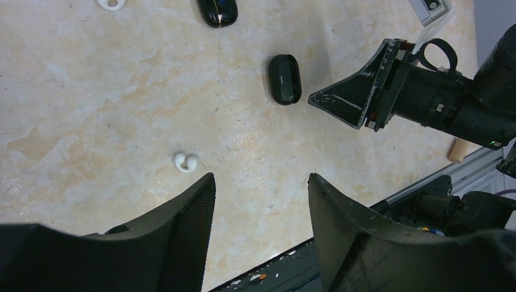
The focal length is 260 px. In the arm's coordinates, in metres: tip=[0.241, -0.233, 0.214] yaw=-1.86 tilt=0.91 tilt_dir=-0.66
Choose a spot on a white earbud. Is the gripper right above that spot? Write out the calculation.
White earbud: pixel (179, 158)
Spot straight below the gripper: (195, 155)
Offset right in the picture ≈ -0.019 m
Offset up in the picture ≈ -0.003 m
Picture right, in the arm's axes = (cos(yaw), sin(yaw)) = (cos(-1.86), sin(-1.86)) = (-0.285, -0.958)
Picture up, in the arm's axes = (-sin(yaw), cos(yaw)) = (0.958, -0.285)
Move = offset right * picture right + offset up * picture up = -0.019 * (-0.285, -0.958) + (-0.003) * (0.958, -0.285) = (0.003, 0.019) m
Target = tip + move = (0.241, -0.233) + (0.003, 0.019) = (0.244, -0.214) m
Distance to move = sqrt(0.003^2 + 0.019^2) = 0.019 m
Lined up (within 0.02 m)? 0.019 < 0.02, so yes
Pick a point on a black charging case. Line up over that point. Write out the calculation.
Black charging case: pixel (283, 66)
Spot straight below the gripper: (195, 155)
Offset right in the picture ≈ 0.110 m
Offset up in the picture ≈ 0.114 m
Picture right, in the arm's axes = (cos(yaw), sin(yaw)) = (cos(-1.86), sin(-1.86)) = (-0.285, -0.958)
Picture up, in the arm's axes = (-sin(yaw), cos(yaw)) = (0.958, -0.285)
Move = offset right * picture right + offset up * picture up = 0.110 * (-0.285, -0.958) + 0.114 * (0.958, -0.285) = (0.078, -0.138) m
Target = tip + move = (0.241, -0.233) + (0.078, -0.138) = (0.319, -0.371) m
Distance to move = sqrt(0.078^2 + (-0.138)^2) = 0.159 m
Lined up before moving (within 0.02 m)? 0.159 >= 0.02, so no
